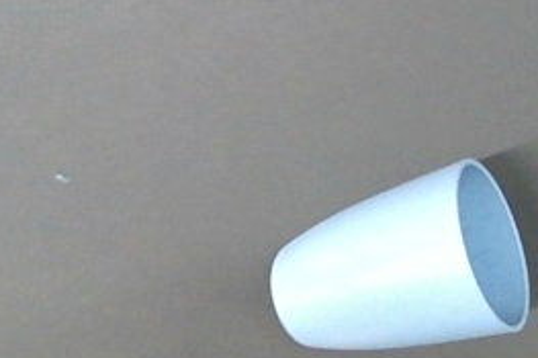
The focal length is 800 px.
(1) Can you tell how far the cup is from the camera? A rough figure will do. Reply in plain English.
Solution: The estimated depth of the cup from the camera is 0.33 metres.
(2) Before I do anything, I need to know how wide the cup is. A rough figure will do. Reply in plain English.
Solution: To grasp the cup, the gripper must open about 0.07 metres.
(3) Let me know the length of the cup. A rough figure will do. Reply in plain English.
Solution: Along its longest axis, the cup measures 0.12 metres.
